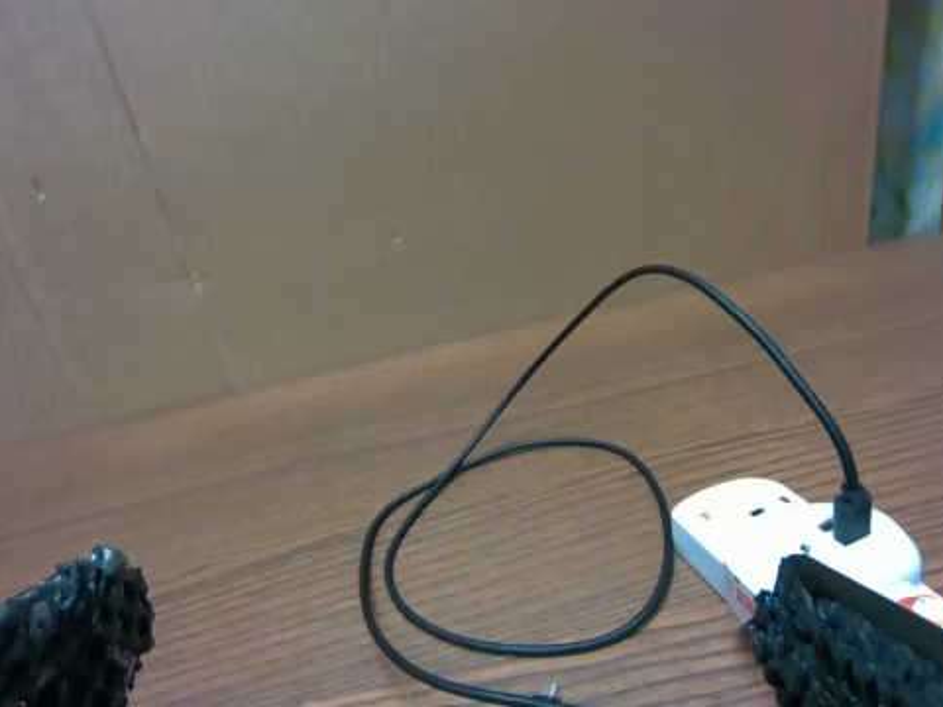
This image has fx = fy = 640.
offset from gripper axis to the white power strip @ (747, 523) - Right by 13.8 centimeters; down by 13.5 centimeters.
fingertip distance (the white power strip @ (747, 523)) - 26.1 centimeters.
